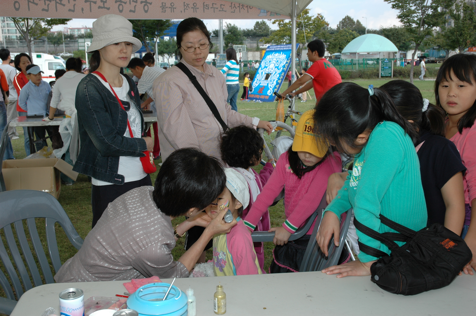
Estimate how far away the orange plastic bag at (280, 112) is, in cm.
432.4
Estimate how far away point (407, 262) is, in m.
1.073
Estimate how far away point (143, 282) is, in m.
1.128
